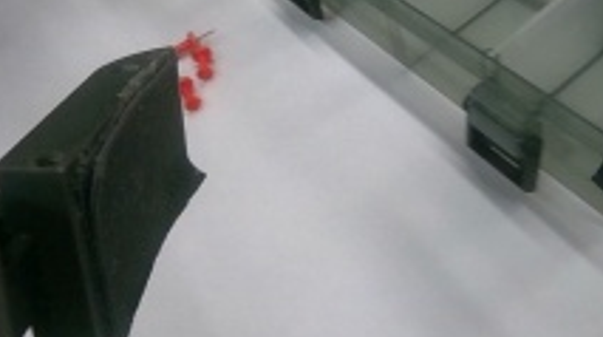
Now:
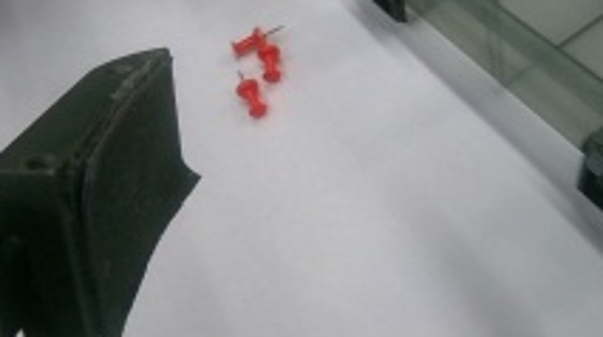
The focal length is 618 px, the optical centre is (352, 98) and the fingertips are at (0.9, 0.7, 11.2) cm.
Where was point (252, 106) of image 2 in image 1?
[188, 100]
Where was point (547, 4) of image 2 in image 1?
out of view
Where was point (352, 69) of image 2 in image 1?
[276, 63]
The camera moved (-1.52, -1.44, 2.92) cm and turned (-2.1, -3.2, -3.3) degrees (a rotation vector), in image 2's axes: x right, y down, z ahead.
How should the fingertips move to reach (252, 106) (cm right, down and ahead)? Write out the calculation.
Match in image 1: (188, 100)
Lens distortion: small
Corrected for the turn = (188, 100) rotated by (2.1, 3.2, 3.3) degrees = (225, 69)
Parallax in y = 69 - 106 = -37 px
Pixels from centre = 69 - 98 = -29 px
Depth = (focal length * move down - pixels from centre * move ahead) / parallax = (618 * (-1.44) - (-29) * 2.92) / (-37) = (-889.92 - (-84.68)) / (-37) = -805.24 / (-37) = 21.8 cm
Right of the camera = (x - centre x) * depth / focal length = (252 - 352) * 21.8 / 618 = -3.5 cm
Down from the camera = (y - centre y) * depth / focal length = (106 - 98) * 21.8 / 618 = 0.3 cm
Offset = (right, down, depth) - fingertips = (-3.5, 0.3, 21.8) - (0.9, 0.7, 11.2) = (-4.4, -0.4, 10.6) cm
If I closed now, would that point be between the fingertips? no
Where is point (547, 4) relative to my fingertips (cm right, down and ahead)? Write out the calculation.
Match in image 1: out of view, so can't triangulate
Depth by eye ≈ 19.3 cm
Right of the camera = (x - centre x) * depth / focal length = (547 - 352) * 19.3 / 618 = 6.1 cm
Down from the camera = (y - centre y) * depth / focal length = (4 - 98) * 19.3 / 618 = -2.9 cm
Offset = (right, down, depth) - fingertips = (6.1, -2.9, 19.3) - (0.9, 0.7, 11.2) = (5.2, -3.6, 8.1) cm
If I closed now, would that point be between the fingertips? no
